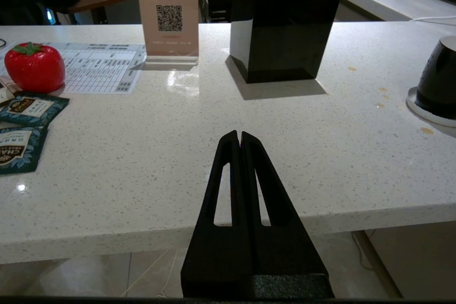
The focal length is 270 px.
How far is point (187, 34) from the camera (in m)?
0.521
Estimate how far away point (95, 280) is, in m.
1.076
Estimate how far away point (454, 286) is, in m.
0.745
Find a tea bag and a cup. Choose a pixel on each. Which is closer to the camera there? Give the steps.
Tea bag: at (7, 152), depth: about 33.1 cm
Cup: at (452, 80), depth: about 37.2 cm
Comparison: 33.1 < 37.2
Closer: tea bag
